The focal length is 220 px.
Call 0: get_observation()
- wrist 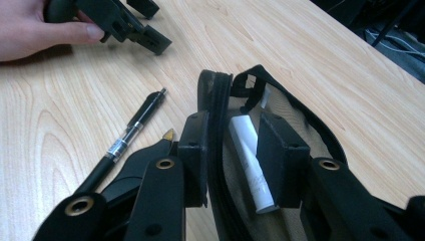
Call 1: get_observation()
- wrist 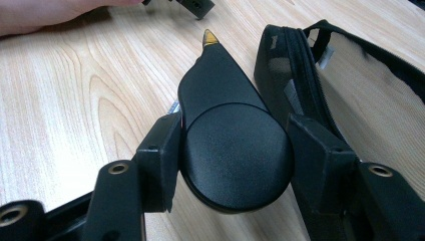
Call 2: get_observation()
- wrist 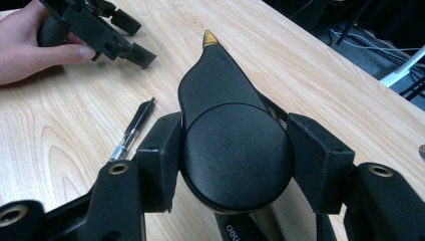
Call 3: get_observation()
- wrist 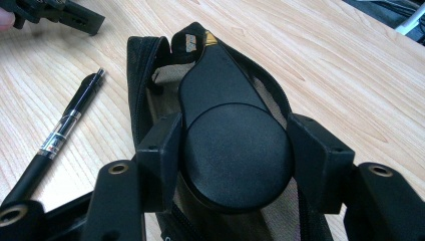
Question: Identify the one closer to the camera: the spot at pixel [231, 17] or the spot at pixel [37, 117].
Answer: The spot at pixel [37, 117].

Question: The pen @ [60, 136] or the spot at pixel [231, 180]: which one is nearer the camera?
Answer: The spot at pixel [231, 180].

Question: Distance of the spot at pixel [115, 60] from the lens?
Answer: 23.3 centimetres.

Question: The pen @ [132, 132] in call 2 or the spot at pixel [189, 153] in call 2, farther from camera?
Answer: The pen @ [132, 132] in call 2.

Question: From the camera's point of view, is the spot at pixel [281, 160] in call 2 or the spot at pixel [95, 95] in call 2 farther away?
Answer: The spot at pixel [95, 95] in call 2.

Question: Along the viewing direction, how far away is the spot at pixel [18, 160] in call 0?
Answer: 18.4 centimetres.

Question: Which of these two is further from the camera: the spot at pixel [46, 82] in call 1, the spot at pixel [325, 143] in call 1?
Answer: The spot at pixel [46, 82] in call 1.

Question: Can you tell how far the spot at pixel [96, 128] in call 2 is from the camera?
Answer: 24.3 centimetres.

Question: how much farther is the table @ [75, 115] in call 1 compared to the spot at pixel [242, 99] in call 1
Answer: 7.1 centimetres.

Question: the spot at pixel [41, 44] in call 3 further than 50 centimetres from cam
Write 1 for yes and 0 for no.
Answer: 0

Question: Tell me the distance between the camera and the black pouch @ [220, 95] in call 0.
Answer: 16.3 centimetres.

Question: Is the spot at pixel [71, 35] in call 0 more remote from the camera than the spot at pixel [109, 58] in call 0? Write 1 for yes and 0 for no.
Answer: 0

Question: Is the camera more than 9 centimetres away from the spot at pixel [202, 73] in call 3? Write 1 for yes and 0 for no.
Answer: 1

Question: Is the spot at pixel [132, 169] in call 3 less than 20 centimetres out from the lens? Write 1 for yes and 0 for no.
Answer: 1

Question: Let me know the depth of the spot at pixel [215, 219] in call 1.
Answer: 15.3 centimetres.

